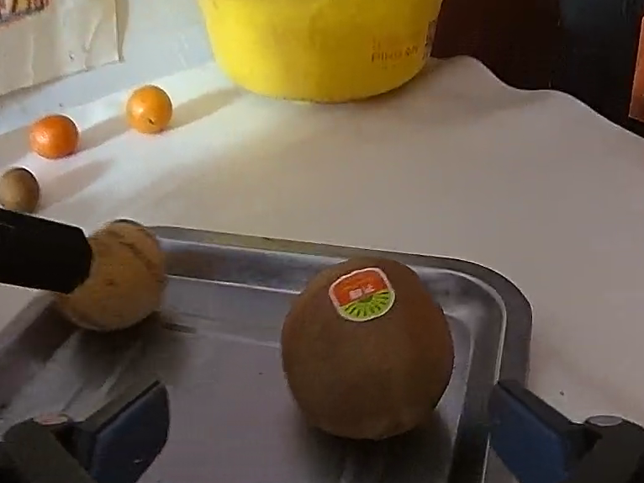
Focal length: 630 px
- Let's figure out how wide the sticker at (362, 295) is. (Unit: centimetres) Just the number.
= 1.9
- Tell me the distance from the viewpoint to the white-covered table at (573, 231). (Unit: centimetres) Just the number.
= 31.1
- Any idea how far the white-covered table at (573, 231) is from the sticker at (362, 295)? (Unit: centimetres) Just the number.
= 17.0
